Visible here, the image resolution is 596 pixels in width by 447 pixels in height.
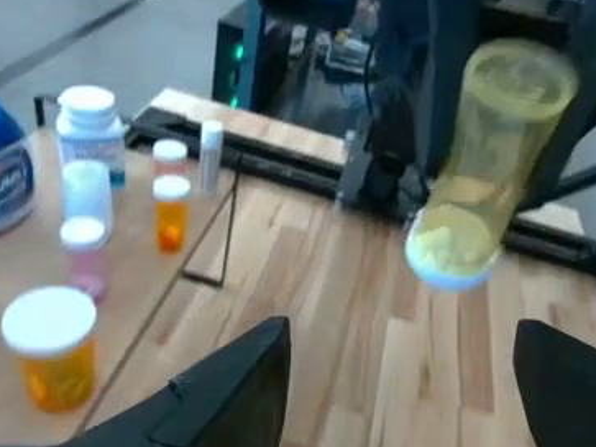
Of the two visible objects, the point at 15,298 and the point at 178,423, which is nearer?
the point at 178,423

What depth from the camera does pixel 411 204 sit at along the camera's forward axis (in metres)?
0.792

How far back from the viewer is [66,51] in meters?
2.850

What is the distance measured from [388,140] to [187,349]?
1.287 ft

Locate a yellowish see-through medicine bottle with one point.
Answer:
(490,148)

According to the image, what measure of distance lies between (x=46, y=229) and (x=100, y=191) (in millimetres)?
67

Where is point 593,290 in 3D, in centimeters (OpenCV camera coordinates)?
(44.9, 10.0, 75.4)

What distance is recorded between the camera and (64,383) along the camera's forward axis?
321 mm

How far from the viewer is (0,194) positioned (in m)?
0.421

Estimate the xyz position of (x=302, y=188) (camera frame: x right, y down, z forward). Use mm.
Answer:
(10, -53, 821)

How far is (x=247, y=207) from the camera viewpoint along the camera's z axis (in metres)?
0.766

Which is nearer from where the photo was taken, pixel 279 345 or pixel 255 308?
pixel 279 345

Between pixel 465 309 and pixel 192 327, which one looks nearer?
pixel 192 327

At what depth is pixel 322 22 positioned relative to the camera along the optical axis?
8.74 inches

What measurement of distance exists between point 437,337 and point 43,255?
429mm

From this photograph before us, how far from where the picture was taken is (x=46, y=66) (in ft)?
8.839

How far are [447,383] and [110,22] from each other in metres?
3.185

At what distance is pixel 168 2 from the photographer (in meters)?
3.645
